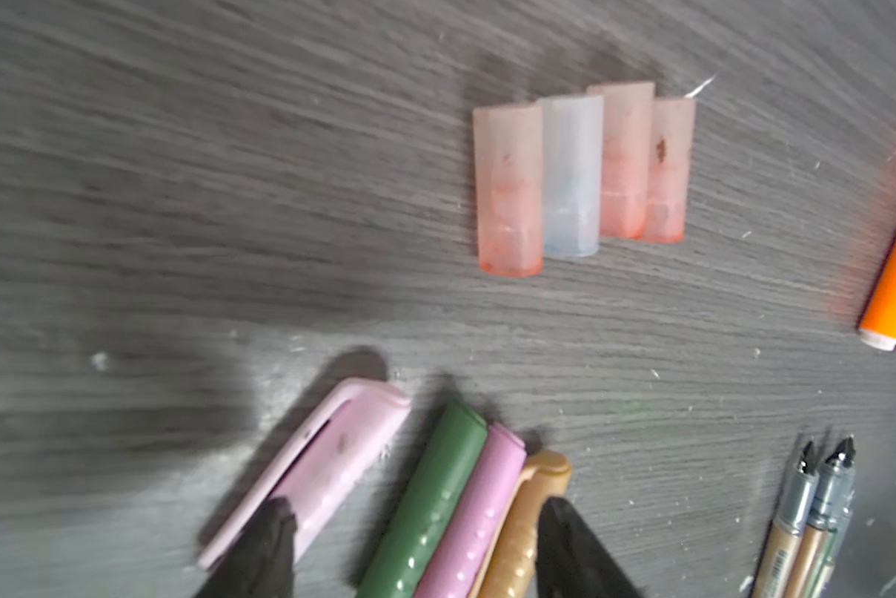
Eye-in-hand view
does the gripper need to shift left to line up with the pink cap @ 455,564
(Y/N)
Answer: N.
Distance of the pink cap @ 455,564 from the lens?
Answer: 5.3 inches.
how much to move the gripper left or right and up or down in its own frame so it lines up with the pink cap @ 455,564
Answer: Right by 0.5 inches, down by 1.8 inches.
